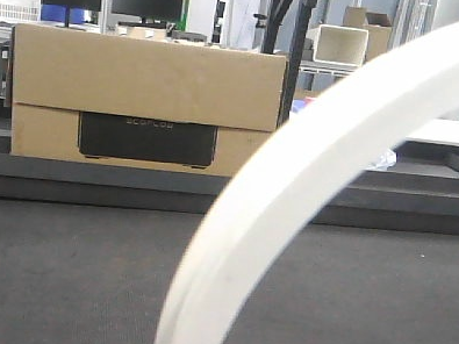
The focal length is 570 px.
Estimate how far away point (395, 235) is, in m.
1.03
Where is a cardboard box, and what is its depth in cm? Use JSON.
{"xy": [109, 99], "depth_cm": 94.0}
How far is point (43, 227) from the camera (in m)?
0.89
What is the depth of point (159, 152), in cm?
98.3
